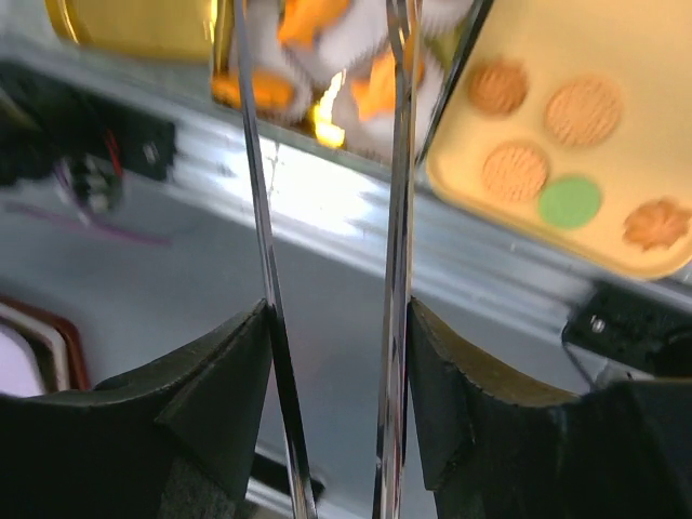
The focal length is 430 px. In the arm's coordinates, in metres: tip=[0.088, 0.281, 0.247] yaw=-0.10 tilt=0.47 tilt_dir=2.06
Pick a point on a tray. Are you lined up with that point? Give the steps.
Tray: pixel (633, 43)
Going straight down, the gripper lands at: (427, 152)
Error right in the picture: about 0.130 m
Error up in the picture: about 0.078 m
Picture right, in the arm's axes = (cos(yaw), sin(yaw)) = (cos(-0.10), sin(-0.10)) = (0.995, -0.100)
Picture up, in the arm's axes = (-sin(yaw), cos(yaw)) = (0.100, 0.995)
Move = error right * picture right + error up * picture up = 0.130 * (0.995, -0.100) + 0.078 * (0.100, 0.995) = (0.137, 0.065) m
Goal = tip + move = (0.088, 0.281) + (0.137, 0.065) = (0.225, 0.346) m
Distance to move = sqrt(0.137^2 + 0.065^2) = 0.152 m
Lined up (within 0.02 m)? 0.152 >= 0.02, so no
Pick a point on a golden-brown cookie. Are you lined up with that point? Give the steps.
Golden-brown cookie: pixel (585, 110)
Going straight down, the gripper lands at: (427, 152)
Error right in the picture: about 0.109 m
Error up in the picture: about 0.036 m
Picture right, in the arm's axes = (cos(yaw), sin(yaw)) = (cos(-0.10), sin(-0.10)) = (0.995, -0.100)
Picture up, in the arm's axes = (-sin(yaw), cos(yaw)) = (0.100, 0.995)
Move = error right * picture right + error up * picture up = 0.109 * (0.995, -0.100) + 0.036 * (0.100, 0.995) = (0.112, 0.025) m
Goal = tip + move = (0.088, 0.281) + (0.112, 0.025) = (0.200, 0.306) m
Distance to move = sqrt(0.112^2 + 0.025^2) = 0.115 m
Lined up (within 0.02 m)? 0.115 >= 0.02, so no
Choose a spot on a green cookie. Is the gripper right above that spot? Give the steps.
Green cookie: pixel (568, 204)
Going straight down, the gripper lands at: (427, 152)
Error right in the picture: about 0.113 m
Error up in the picture: about -0.036 m
Picture right, in the arm's axes = (cos(yaw), sin(yaw)) = (cos(-0.10), sin(-0.10)) = (0.995, -0.100)
Picture up, in the arm's axes = (-sin(yaw), cos(yaw)) = (0.100, 0.995)
Move = error right * picture right + error up * picture up = 0.113 * (0.995, -0.100) + (-0.036) * (0.100, 0.995) = (0.109, -0.047) m
Goal = tip + move = (0.088, 0.281) + (0.109, -0.047) = (0.197, 0.234) m
Distance to move = sqrt(0.109^2 + (-0.047)^2) = 0.119 m
Lined up (within 0.02 m)? 0.119 >= 0.02, so no
